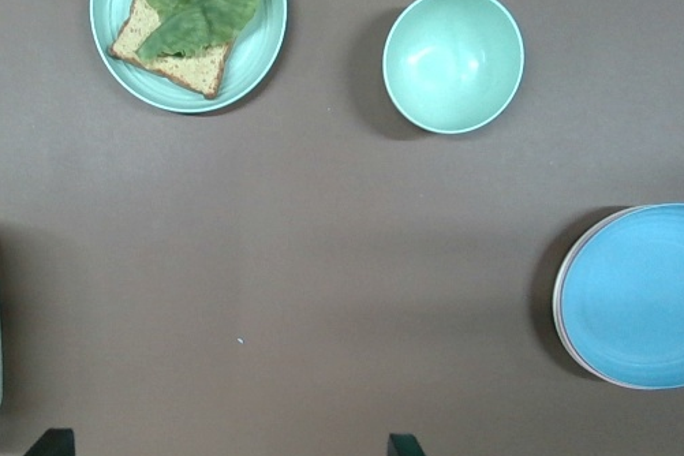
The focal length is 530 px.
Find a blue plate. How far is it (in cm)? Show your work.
Location: (625, 287)
Endpoints: (625, 210), (625, 385)
Apparent size = 385 − 210 = 175 px
True size ≈ 19.2 cm
Distance = focal length × true size / apparent size = 530 × 19.2 / 175 = 58.1 cm
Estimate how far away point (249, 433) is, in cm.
62.3
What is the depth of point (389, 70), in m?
0.52
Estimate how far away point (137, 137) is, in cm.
57.3
